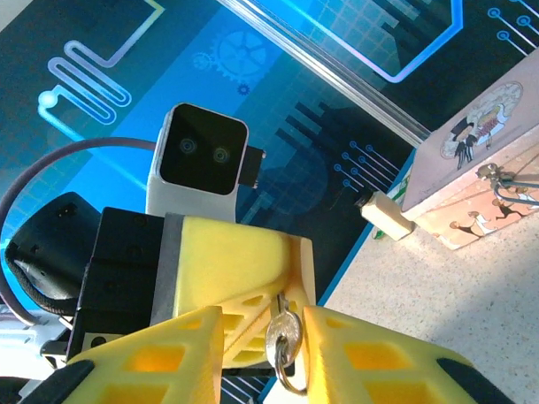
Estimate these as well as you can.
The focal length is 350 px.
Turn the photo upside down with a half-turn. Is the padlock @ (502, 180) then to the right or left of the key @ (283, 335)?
Left
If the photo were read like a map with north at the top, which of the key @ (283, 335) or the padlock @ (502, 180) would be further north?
The padlock
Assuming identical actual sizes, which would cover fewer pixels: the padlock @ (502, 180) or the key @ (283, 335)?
The padlock
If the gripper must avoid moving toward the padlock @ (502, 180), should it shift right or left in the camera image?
Left
